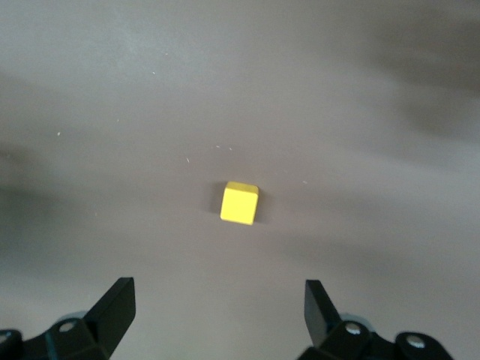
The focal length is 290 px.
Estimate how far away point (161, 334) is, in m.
0.558
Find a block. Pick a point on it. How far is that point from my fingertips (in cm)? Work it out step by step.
Where the fingertips would meet: pixel (222, 286), depth: about 16.4 cm
Block: pixel (241, 196), depth: about 43.6 cm
Ahead = object depth - fingertip depth = 43.6 - 16.4 = 27.2 cm
Right of the fingertips: about 1.0 cm
Down from the fingertips: about -3.6 cm
Straight-line distance = sqrt(ahead^2 + right^2 + down^2) = sqrt(27.2^2 + 1.0^2 + (-3.6)^2) = 27.5 cm
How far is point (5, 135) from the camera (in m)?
0.484
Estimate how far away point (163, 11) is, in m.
0.426
